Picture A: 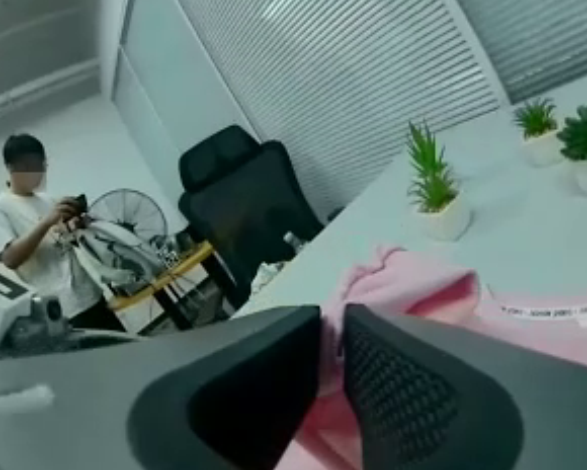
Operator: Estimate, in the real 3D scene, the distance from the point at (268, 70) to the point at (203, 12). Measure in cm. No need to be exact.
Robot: Best guess: 50 centimetres.
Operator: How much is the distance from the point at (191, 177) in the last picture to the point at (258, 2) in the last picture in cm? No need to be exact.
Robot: Somewhere around 75 centimetres.
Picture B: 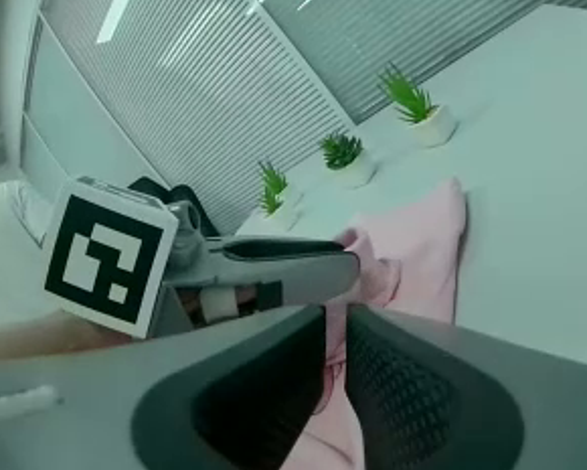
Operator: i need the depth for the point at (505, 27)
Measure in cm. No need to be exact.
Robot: Close to 59 centimetres.
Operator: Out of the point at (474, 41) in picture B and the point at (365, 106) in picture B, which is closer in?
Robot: The point at (474, 41) in picture B is the nearer one.
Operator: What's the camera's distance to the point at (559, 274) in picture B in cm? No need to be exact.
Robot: Approximately 15 centimetres.
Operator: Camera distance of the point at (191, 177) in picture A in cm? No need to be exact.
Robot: That's 123 centimetres.
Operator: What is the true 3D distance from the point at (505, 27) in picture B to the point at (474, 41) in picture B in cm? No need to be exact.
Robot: Estimated: 10 centimetres.
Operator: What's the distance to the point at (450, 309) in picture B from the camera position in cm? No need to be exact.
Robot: Roughly 19 centimetres from the viewpoint.
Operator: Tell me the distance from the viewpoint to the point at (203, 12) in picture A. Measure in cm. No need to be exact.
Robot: The camera is 120 centimetres from the point at (203, 12) in picture A.
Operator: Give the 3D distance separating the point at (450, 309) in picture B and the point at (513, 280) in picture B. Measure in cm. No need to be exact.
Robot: Just about 5 centimetres.
